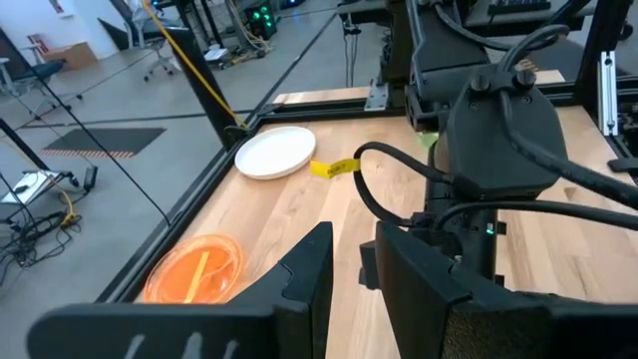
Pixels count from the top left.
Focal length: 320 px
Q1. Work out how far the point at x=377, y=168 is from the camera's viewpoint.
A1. Around 628 mm.

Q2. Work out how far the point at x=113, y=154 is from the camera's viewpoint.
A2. Around 3071 mm.

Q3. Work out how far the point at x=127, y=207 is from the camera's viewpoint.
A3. Around 2334 mm.

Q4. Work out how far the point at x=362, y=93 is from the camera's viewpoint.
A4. Around 882 mm.

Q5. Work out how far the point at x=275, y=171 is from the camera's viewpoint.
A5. Around 680 mm.

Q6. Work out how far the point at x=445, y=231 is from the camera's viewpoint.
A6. Around 232 mm.

